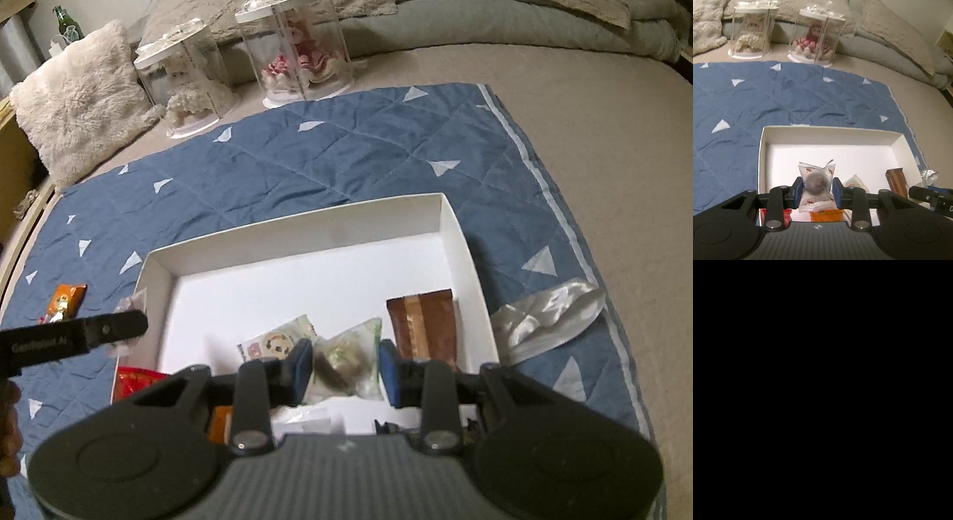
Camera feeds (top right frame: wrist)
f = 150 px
Question: If you measured straight from the white box at (x=832, y=131) to the blue quilt at (x=758, y=96) with a ruler, what would you get?
Answer: Looks like 21.0 centimeters.

Question: If you measured straight from the spot at pixel (x=758, y=116) to the spot at pixel (x=770, y=154) with a ruler, what would you get?
Answer: Looks like 10.1 centimeters.

Question: If you measured straight from the spot at pixel (x=850, y=126) to the spot at pixel (x=936, y=99) with a ruler, what would you get?
Answer: Looks like 100.2 centimeters.

Question: If you measured straight from the spot at pixel (x=908, y=44) to the spot at pixel (x=789, y=116) with a ruler, what would you get?
Answer: Looks like 97.7 centimeters.

Question: camera to the blue quilt at (x=758, y=96) distance pls
Answer: Around 34.8 centimeters.

Question: What's nearer the camera in this picture, the spot at pixel (x=850, y=126) or the white box at (x=832, y=131)?
Answer: The white box at (x=832, y=131), it seems.

Question: Who's farther from the camera here, the spot at pixel (x=838, y=141) or the spot at pixel (x=908, y=44)?
Answer: That's the spot at pixel (x=908, y=44).

